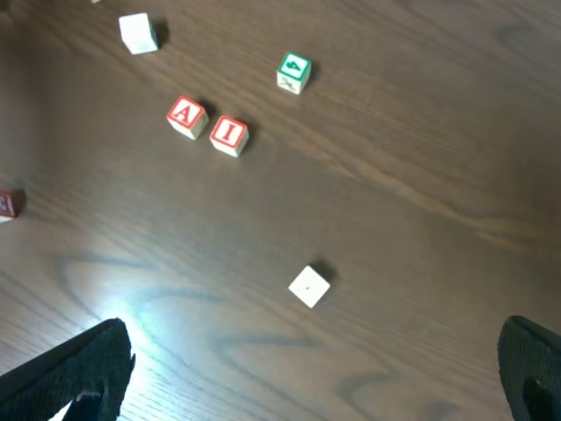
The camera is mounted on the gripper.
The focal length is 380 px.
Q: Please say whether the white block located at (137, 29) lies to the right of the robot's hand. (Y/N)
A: N
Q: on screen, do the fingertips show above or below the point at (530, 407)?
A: above
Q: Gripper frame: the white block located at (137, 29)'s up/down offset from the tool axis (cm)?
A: 7.8 cm up
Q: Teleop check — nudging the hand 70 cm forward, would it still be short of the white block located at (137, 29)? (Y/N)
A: N
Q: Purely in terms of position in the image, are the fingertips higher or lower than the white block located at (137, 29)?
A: lower
